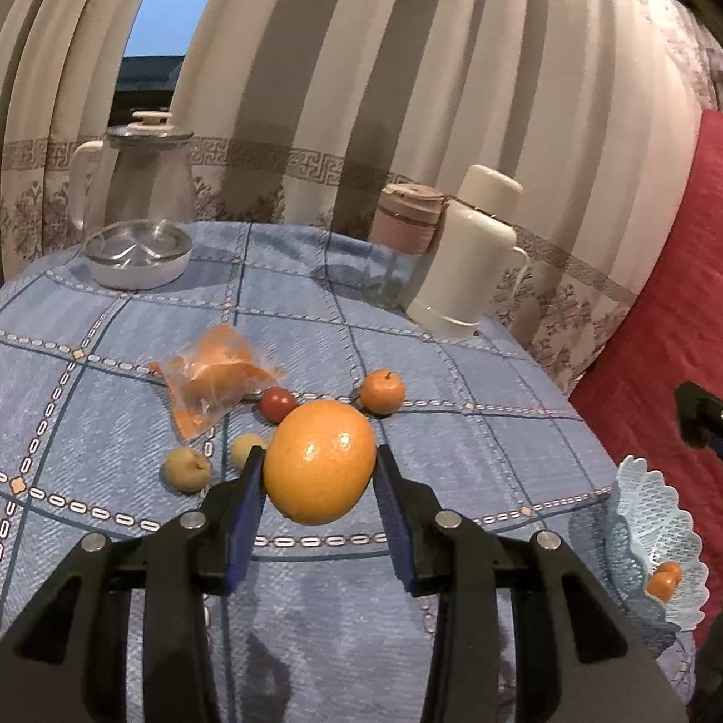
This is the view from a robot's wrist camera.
Say someone nudges the bagged orange lot @ (213, 376) straight toward the middle of the picture. Would it slide left or right?
[a] left
[b] right
-> b
If you covered the left half of this photo with your hand, would most of the bagged orange lot @ (213, 376) still be visible?
[a] no
[b] yes
-> a
